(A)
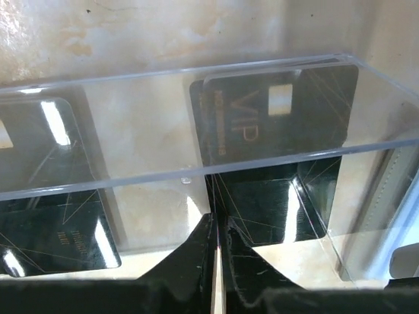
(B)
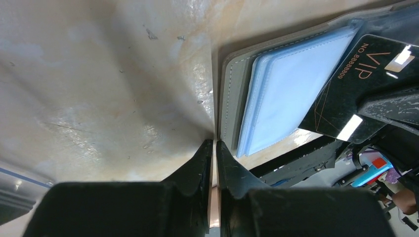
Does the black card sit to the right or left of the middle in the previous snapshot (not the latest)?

left

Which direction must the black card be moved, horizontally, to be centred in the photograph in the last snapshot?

left

